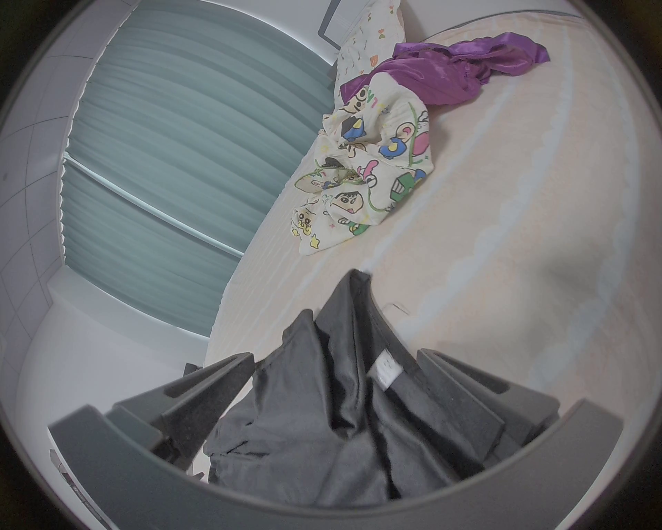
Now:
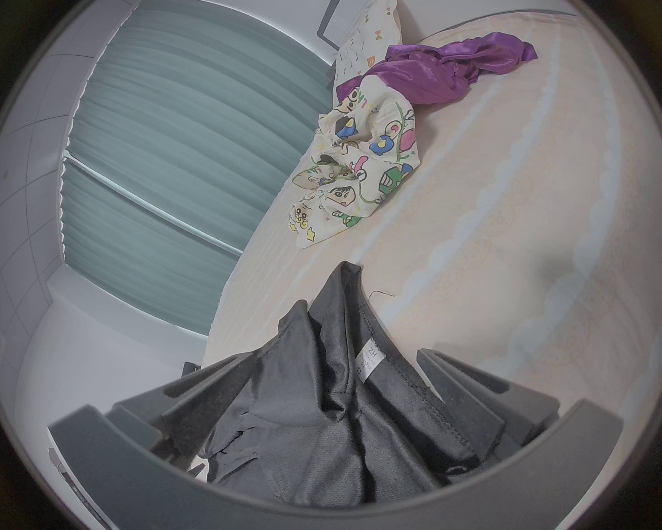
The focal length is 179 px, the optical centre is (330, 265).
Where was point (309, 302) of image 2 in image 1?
[316, 312]
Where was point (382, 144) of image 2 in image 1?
[393, 147]
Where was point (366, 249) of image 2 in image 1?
[376, 260]
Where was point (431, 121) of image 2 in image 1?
[442, 123]
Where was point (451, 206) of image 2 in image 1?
[470, 218]
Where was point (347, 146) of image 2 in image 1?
[354, 149]
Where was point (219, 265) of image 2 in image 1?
[219, 265]
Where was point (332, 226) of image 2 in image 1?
[337, 233]
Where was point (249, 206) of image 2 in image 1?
[250, 207]
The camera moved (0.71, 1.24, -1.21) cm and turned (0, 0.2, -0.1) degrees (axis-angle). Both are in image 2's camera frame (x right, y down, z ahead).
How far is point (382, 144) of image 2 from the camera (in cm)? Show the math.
Same point in image 1: (393, 147)
Lens distortion: too large to triangulate
Depth ~ 16.9 cm
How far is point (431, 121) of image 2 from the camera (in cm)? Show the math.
Same point in image 1: (442, 123)
Lens distortion: too large to triangulate
Depth ~ 18.2 cm
